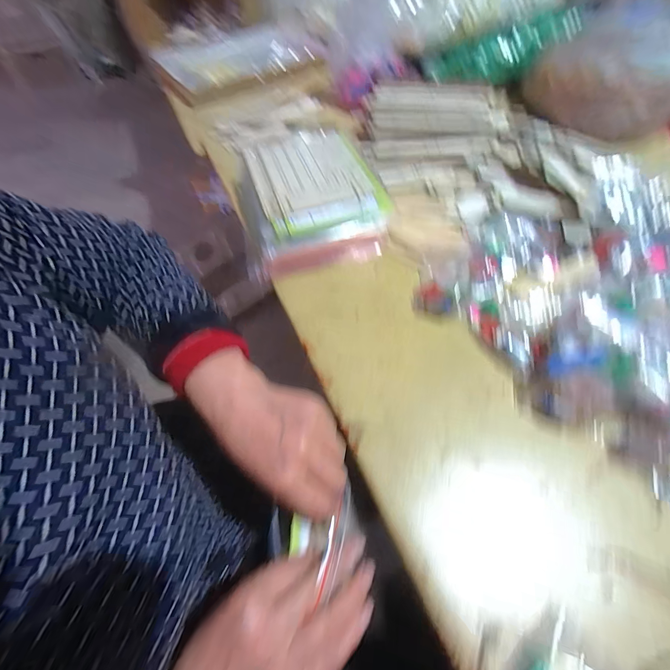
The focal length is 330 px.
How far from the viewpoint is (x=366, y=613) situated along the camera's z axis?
0.241 metres

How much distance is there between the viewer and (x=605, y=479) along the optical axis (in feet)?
0.931

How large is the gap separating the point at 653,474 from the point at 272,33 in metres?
1.254

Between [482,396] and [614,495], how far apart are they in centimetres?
12.6

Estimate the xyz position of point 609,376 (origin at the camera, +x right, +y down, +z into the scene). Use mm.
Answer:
(248, 37, 299)

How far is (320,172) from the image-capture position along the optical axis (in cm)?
46.6

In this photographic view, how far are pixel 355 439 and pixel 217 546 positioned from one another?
0.639 ft

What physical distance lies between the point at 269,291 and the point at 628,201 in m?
1.135

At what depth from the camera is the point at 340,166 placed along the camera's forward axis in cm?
46.7

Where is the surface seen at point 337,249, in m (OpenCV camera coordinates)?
(0.003, -0.111, 0.426)

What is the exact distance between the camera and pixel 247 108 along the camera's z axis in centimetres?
71.2

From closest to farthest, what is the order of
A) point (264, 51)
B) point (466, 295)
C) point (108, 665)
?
point (108, 665)
point (466, 295)
point (264, 51)

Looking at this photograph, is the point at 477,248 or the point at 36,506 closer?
the point at 36,506

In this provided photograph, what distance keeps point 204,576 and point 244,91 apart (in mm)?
933

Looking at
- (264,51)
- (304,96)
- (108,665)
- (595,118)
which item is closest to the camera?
(108,665)

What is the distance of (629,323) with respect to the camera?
0.310 metres

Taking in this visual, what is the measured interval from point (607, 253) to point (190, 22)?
1.349 m

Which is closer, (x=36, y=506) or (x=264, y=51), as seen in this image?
(x=36, y=506)

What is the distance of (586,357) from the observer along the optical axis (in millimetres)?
304

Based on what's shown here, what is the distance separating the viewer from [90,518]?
189 millimetres

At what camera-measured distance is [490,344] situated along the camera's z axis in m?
0.364

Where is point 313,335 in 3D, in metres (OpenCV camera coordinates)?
(-0.025, 0.001, 0.382)

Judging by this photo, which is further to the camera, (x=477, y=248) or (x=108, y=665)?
(x=477, y=248)
